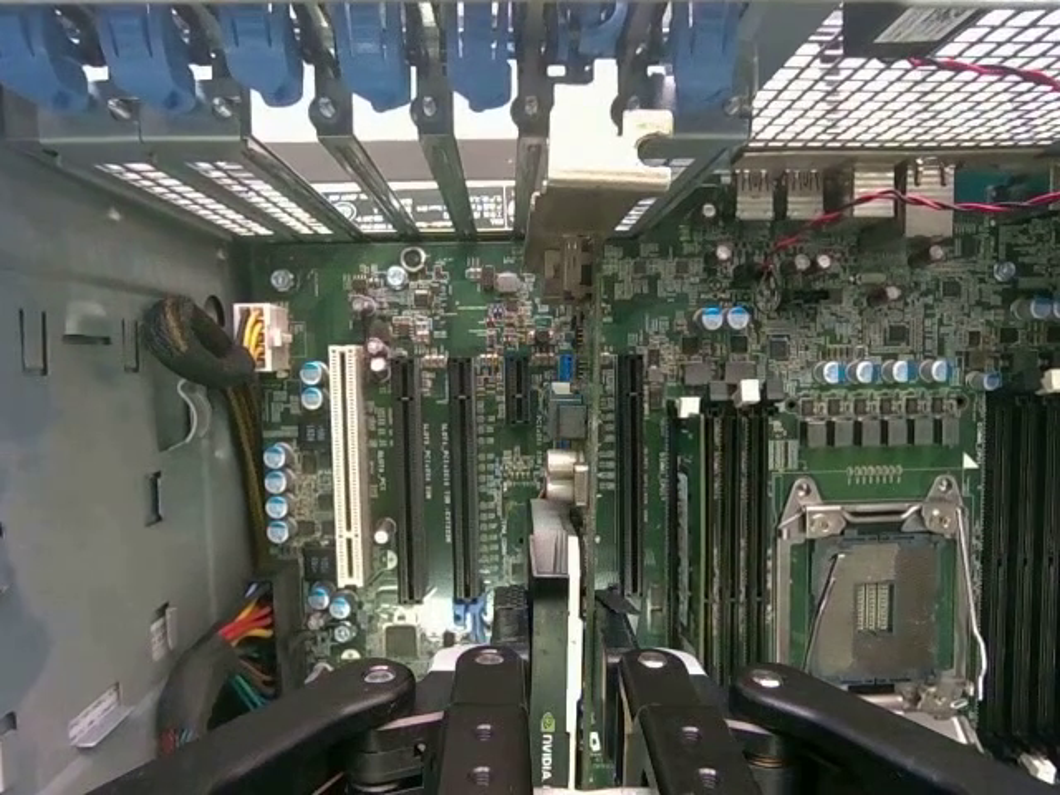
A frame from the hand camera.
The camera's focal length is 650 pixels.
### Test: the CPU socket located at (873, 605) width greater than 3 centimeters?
Yes.

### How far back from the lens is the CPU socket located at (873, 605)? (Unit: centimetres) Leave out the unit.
25.1

